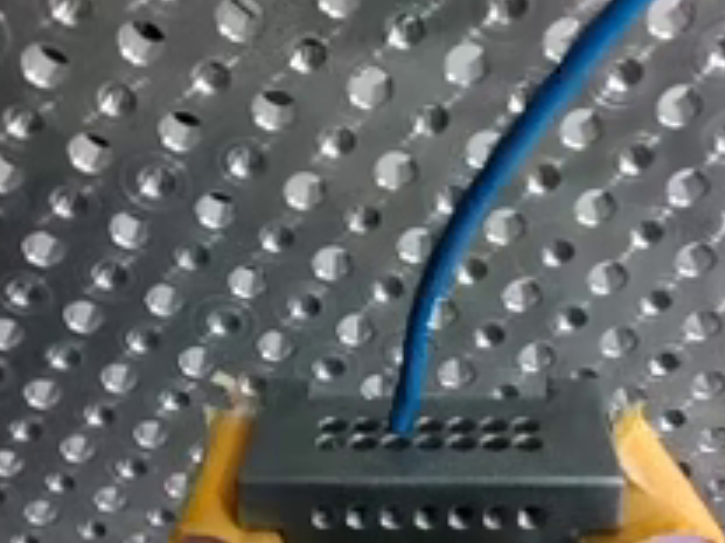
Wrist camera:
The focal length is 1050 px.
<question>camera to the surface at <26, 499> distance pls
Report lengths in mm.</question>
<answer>287 mm</answer>
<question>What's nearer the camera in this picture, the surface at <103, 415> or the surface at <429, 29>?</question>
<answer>the surface at <429, 29></answer>
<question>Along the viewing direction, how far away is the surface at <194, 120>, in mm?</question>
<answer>221 mm</answer>
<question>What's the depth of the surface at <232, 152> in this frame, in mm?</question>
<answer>223 mm</answer>
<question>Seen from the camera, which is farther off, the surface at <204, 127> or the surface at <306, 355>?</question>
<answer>the surface at <306, 355></answer>
